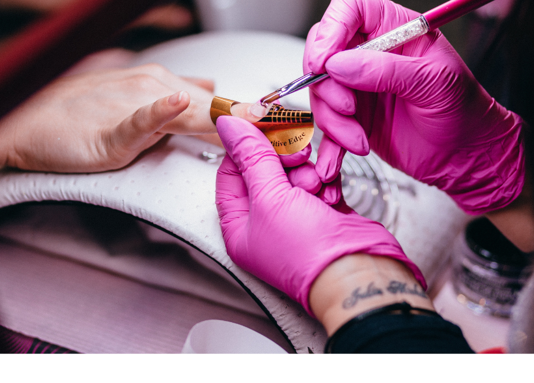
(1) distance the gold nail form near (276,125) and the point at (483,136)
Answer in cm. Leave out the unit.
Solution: 14.0
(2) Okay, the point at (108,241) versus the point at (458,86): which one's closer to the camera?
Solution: point at (458,86)
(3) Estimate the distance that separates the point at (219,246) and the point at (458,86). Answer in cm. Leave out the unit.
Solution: 17.5
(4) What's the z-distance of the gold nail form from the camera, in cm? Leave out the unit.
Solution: 23.3
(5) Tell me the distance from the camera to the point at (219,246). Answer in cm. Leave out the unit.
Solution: 23.8
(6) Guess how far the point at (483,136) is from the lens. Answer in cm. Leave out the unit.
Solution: 25.7
